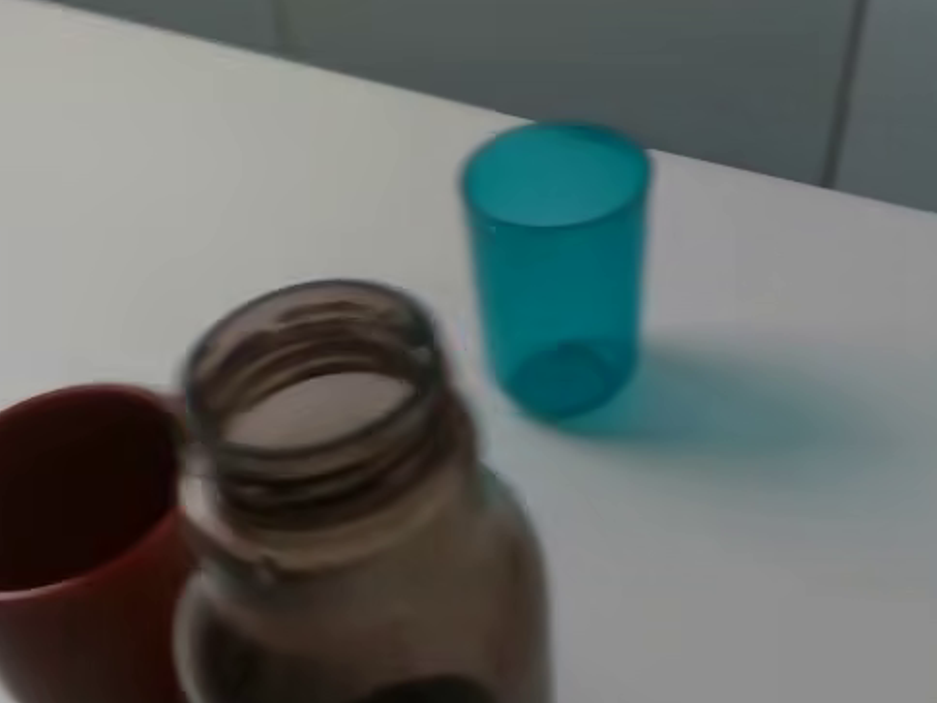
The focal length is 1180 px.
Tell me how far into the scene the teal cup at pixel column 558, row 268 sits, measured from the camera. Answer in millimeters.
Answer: Roughly 405 millimeters.
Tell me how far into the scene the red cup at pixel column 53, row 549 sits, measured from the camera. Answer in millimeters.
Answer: Roughly 363 millimeters.
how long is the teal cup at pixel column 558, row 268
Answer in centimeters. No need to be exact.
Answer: Roughly 11 centimeters.
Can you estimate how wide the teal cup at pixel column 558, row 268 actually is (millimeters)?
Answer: Roughly 61 millimeters.
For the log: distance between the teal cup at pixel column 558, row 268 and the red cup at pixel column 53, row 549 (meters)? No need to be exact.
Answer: Roughly 0.18 meters.
